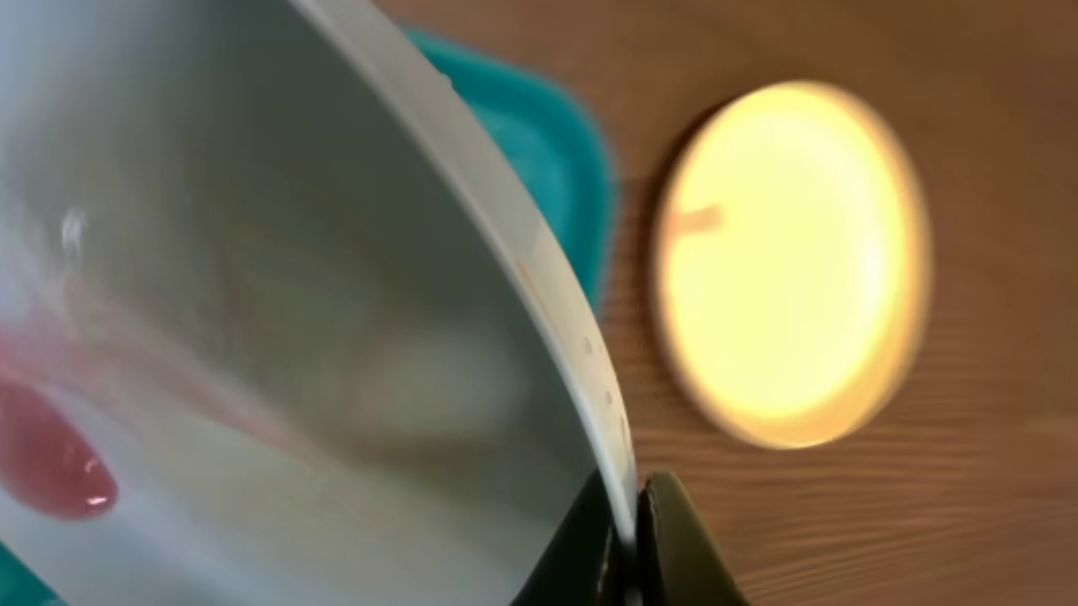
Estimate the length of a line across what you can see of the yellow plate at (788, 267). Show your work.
Actual size ≈ 19.0 cm
Opposite edges: (790, 82), (790, 448)
Size in the image = 448 − 82 = 366 px
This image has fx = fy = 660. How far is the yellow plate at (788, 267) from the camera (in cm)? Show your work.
Distance = focal length × actual size ÷ size in the image = 660 × 19.0 ÷ 366 = 34.3 cm
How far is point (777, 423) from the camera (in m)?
0.345
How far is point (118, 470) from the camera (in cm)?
14.2
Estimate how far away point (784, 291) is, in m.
0.349
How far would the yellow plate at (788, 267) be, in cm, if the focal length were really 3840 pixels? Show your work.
Distance = focal length × actual size ÷ size in the image = 3840 × 19.0 ÷ 366 = 199.3 cm
